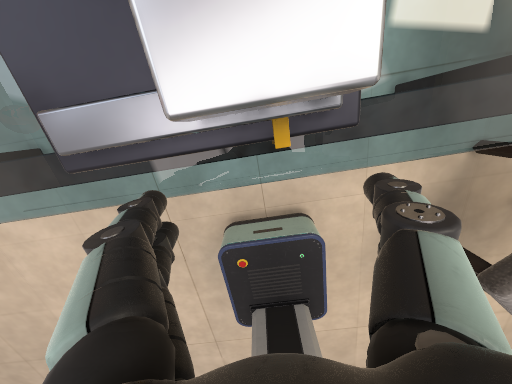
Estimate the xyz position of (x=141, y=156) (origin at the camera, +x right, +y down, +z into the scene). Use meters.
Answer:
(-0.091, -0.028, 0.144)

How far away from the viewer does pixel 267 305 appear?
919 millimetres

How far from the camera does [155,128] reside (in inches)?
4.79

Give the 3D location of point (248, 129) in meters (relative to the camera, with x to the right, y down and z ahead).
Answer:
(-0.006, -0.047, 0.137)

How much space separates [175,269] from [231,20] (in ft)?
4.415

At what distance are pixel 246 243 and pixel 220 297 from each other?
2.379 feet

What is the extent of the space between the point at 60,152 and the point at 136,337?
6.02 inches

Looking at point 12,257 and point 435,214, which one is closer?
point 435,214

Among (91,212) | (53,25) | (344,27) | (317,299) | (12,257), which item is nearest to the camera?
(344,27)

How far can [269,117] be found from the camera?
0.392 ft

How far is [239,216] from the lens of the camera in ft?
3.405

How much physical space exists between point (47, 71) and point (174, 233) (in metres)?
0.141

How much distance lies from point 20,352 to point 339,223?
2709mm

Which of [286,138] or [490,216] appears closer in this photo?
[286,138]

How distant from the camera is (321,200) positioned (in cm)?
100.1

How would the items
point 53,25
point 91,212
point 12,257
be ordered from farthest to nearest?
point 12,257 > point 91,212 > point 53,25

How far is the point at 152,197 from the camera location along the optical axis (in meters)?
0.138

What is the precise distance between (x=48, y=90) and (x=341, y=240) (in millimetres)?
1227

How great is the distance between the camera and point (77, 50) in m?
0.119

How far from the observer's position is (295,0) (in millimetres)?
69

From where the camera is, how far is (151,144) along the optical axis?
0.141 m

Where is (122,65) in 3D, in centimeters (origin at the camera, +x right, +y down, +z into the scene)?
(-9.0, -8.5, 12.2)
